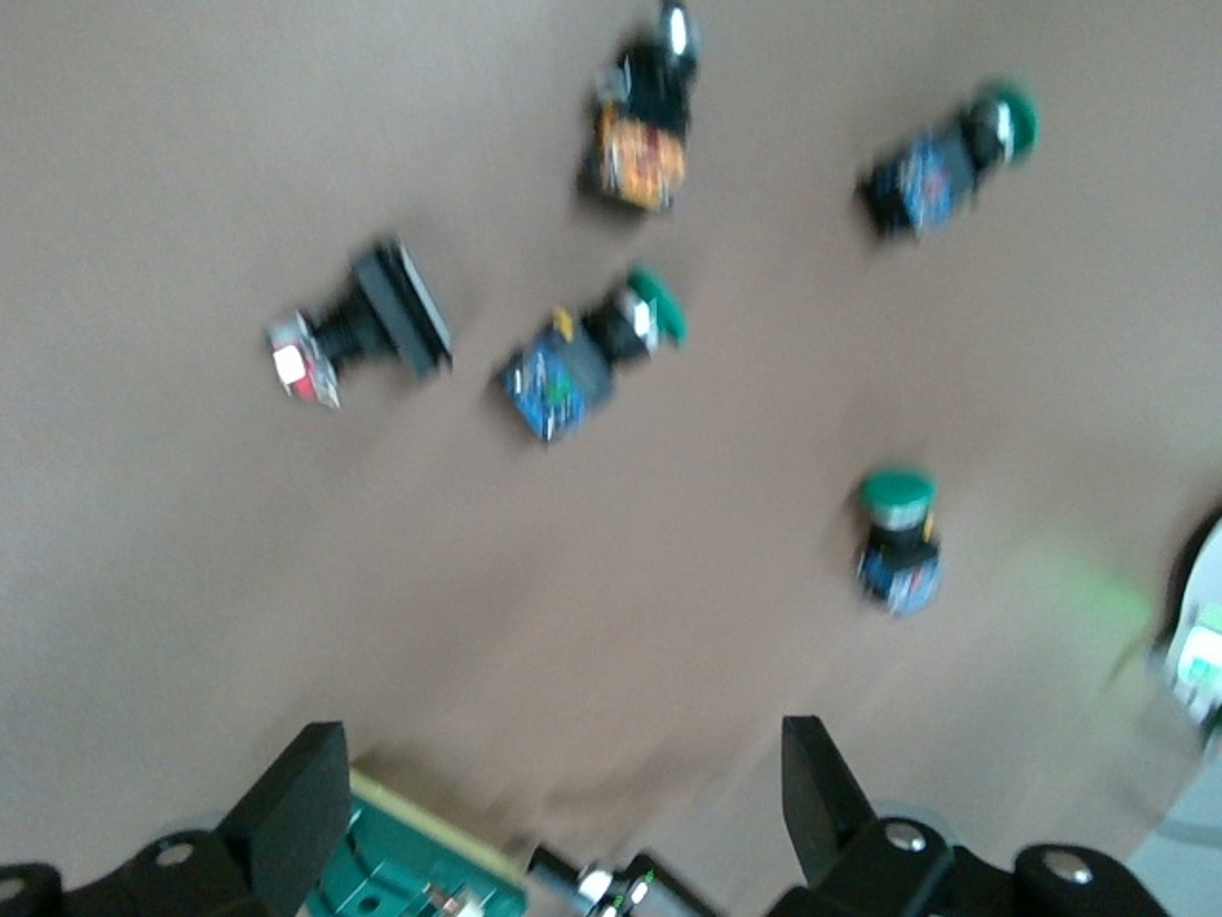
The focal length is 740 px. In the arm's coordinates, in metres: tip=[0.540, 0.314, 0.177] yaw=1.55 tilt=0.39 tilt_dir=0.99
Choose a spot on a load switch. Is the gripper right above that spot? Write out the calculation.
Load switch: pixel (411, 868)
Where the gripper would land: (452, 478)
Gap right in the image ≈ -0.037 m
Gap up in the image ≈ -0.166 m
Image right, in the arm's axes = (cos(yaw), sin(yaw)) = (cos(1.55), sin(1.55)) = (0.021, 1.000)
Image up, in the arm's axes = (-sin(yaw), cos(yaw)) = (-1.000, 0.021)
Move = gap right · image right + gap up · image up = -0.037 · (0.021, 1.000) + (-0.166) · (-1.000, 0.021) = (0.165, -0.040) m
Goal = tip + move = (0.540, 0.314) + (0.165, -0.040) = (0.705, 0.274) m
Length of the move = √(0.165² + (-0.040)²) = 0.170 m
Lined up (within 0.02 m)? 0.170 ≥ 0.02, so no
